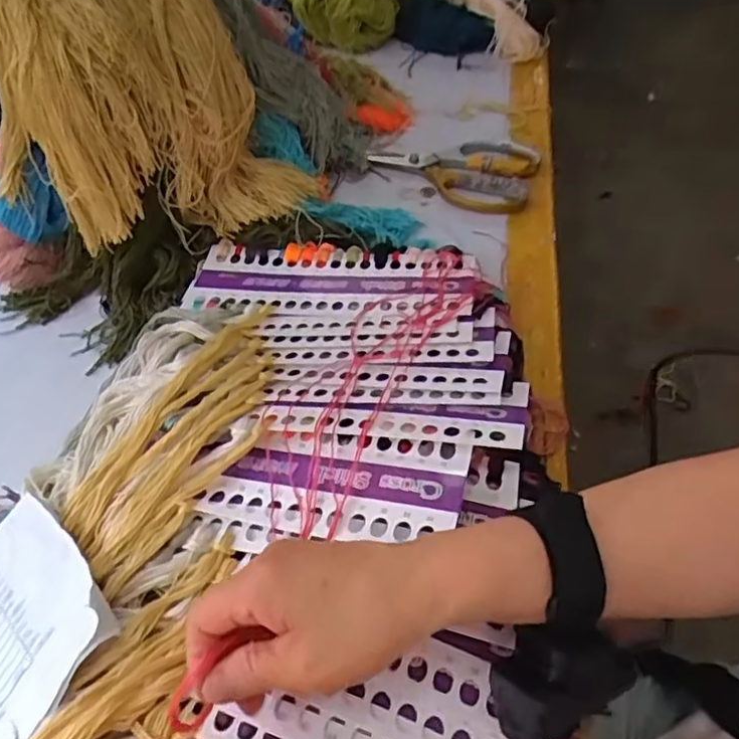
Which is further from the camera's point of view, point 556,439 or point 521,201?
point 521,201

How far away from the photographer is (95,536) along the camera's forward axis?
385mm

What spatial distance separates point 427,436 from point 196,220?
13.04 inches

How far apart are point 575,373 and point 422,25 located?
0.743 meters

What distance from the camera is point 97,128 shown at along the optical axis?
474 millimetres

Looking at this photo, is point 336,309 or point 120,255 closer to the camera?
point 336,309

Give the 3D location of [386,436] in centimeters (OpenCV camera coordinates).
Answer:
(1.0, 4.0, 38.2)

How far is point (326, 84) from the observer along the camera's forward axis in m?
0.678

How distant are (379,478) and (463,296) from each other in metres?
0.187

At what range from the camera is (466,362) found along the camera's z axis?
0.433m

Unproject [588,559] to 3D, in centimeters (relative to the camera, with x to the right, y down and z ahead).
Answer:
(10.1, 8.7, 29.4)

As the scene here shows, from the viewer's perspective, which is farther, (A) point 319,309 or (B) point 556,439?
(A) point 319,309

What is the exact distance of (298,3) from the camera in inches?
32.32

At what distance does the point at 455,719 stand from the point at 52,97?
494 mm

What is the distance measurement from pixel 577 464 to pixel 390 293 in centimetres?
85.4

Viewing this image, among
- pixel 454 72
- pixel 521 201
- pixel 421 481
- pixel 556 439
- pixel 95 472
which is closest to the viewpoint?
pixel 421 481

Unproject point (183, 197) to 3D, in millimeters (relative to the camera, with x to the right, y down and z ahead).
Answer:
(-169, -157, 544)

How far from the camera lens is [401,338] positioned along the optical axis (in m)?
0.459

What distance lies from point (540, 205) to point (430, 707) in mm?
481

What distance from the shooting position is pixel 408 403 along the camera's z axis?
0.408 meters

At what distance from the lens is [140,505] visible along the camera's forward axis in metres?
0.384

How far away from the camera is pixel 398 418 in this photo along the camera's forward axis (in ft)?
1.295

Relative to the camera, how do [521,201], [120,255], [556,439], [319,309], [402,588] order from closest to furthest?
[402,588] → [556,439] → [319,309] → [120,255] → [521,201]
